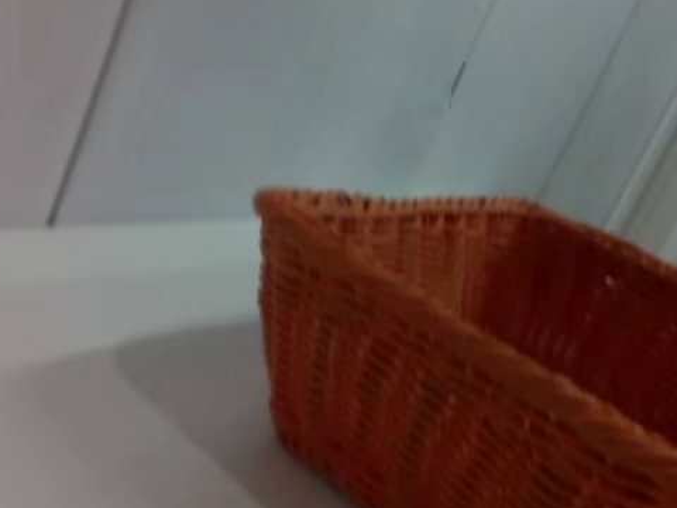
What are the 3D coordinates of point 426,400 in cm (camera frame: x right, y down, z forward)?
(3.5, 5.7, 33.9)

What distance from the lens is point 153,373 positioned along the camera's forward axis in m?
0.442

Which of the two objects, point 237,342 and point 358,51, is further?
point 358,51

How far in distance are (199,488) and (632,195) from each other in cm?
107.1

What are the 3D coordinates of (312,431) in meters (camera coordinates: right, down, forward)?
(-0.012, 0.082, 0.399)

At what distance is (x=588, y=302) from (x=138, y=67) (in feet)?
1.116

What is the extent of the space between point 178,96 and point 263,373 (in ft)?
0.620

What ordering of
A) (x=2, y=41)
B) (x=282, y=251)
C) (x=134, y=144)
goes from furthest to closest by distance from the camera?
(x=134, y=144) > (x=2, y=41) > (x=282, y=251)

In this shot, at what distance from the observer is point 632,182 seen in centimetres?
126.3

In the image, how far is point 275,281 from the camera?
37.8 cm

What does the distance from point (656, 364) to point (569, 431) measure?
0.308 m

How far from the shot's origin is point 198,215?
628 mm

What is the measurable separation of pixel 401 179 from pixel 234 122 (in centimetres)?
23.6

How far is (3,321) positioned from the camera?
0.433 metres

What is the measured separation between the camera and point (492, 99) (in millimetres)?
833

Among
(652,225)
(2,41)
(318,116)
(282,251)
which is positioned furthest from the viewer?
(652,225)

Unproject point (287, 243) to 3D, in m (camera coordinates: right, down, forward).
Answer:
(-0.022, -0.004, 0.363)

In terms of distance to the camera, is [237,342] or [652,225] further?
[652,225]

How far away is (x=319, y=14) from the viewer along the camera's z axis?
1.957 feet

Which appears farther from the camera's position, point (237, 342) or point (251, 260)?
point (251, 260)

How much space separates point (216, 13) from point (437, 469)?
320 millimetres

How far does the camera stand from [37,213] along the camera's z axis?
52.4 centimetres

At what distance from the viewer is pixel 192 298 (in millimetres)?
537
